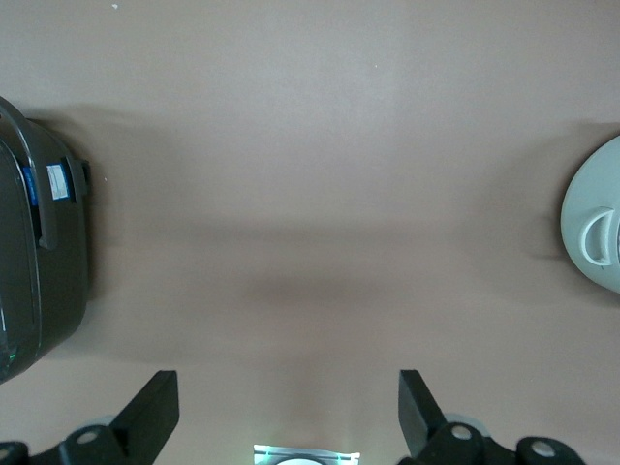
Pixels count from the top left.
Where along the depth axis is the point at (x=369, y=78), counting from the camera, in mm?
537
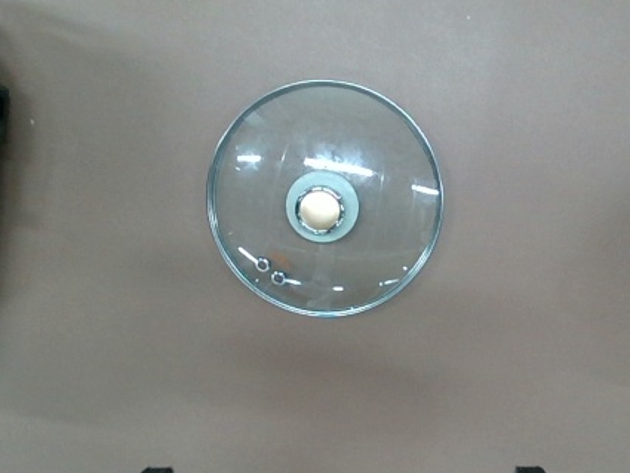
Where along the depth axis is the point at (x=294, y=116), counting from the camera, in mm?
584
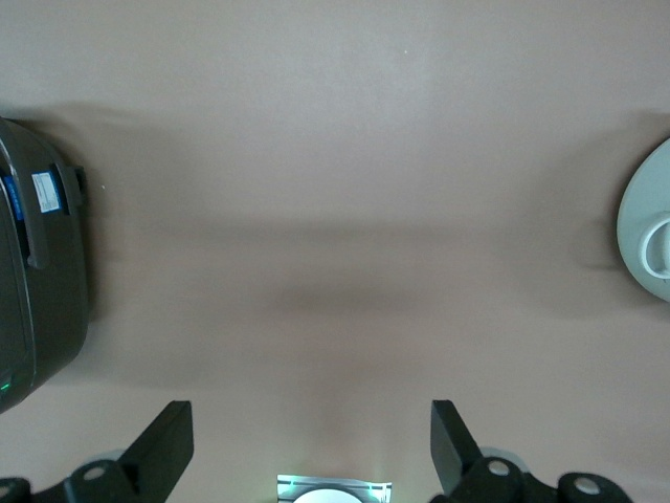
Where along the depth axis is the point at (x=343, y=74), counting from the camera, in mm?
511
